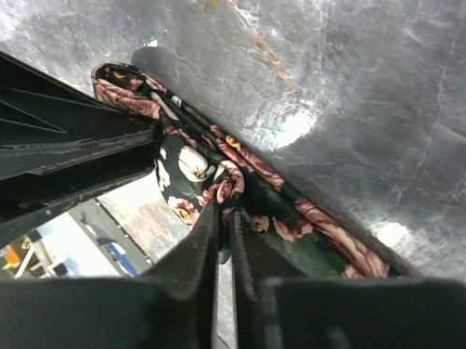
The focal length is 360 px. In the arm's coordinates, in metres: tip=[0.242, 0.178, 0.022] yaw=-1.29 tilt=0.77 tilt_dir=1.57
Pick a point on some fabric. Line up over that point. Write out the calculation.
Fabric: at (204, 165)
Where the gripper would land: (248, 194)
Error right in the image: about -0.010 m
Error up in the image: about 0.020 m
Image right, in the arm's axes = (cos(yaw), sin(yaw)) = (cos(-1.29), sin(-1.29)) = (0.277, -0.961)
Image up, in the arm's axes = (-sin(yaw), cos(yaw)) = (0.961, 0.277)
Move = error right * image right + error up * image up = -0.010 * (0.277, -0.961) + 0.020 * (0.961, 0.277) = (0.016, 0.015) m
New position = tip + move = (0.242, 0.178) + (0.016, 0.015) = (0.258, 0.193) m
Length of the move = sqrt(0.016^2 + 0.015^2) = 0.022 m
Lined up before the move (within 0.02 m)? 0.022 >= 0.02, so no
